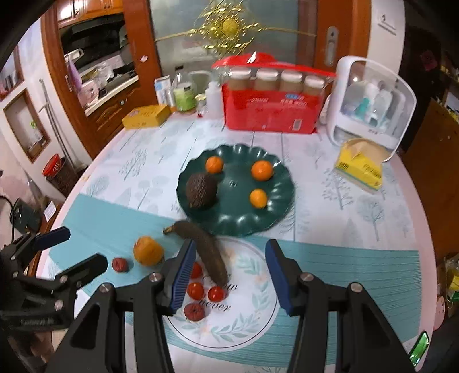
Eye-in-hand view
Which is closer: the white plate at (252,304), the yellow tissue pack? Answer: Closer: the white plate
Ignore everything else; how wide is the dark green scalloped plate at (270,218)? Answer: Close to 9.4 in.
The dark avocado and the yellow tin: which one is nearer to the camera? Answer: That would be the dark avocado.
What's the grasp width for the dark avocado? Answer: Close to 2.3 in.
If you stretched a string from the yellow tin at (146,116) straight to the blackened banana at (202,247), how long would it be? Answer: It comes to 20.9 in.
